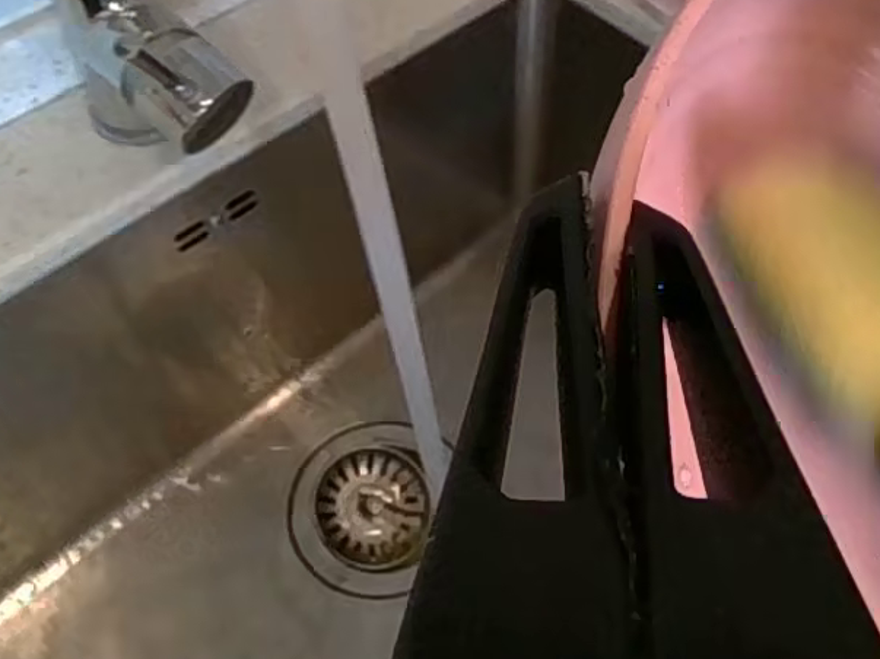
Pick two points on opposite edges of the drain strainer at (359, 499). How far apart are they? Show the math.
Physical span: about 11.4 cm
Opposite edges: (359, 426), (359, 595)
Span in the image = 595 - 426 = 169 px
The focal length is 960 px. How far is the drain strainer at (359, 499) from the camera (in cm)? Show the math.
Distance = focal length * physical span / span in the image = 960 * 11.4 / 169 = 64.8 cm
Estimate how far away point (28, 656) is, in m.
0.561
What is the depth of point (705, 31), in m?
0.155
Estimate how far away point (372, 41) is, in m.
0.562
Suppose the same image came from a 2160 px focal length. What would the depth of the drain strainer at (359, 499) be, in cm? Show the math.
Distance = focal length * physical span / span in the image = 2160 * 11.4 / 169 = 145.7 cm
